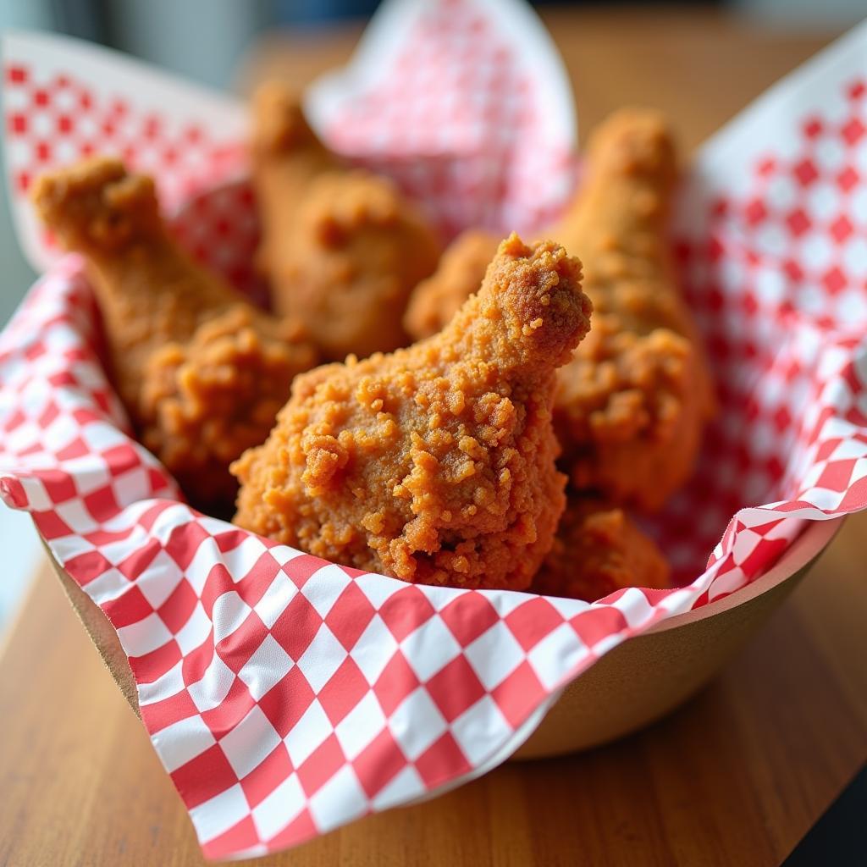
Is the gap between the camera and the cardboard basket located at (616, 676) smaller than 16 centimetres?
no

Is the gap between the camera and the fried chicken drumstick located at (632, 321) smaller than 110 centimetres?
yes

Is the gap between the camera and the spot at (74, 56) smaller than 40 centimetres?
no

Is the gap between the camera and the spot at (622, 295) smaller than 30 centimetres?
no

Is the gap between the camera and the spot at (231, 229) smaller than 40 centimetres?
no

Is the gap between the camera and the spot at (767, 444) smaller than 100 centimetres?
yes

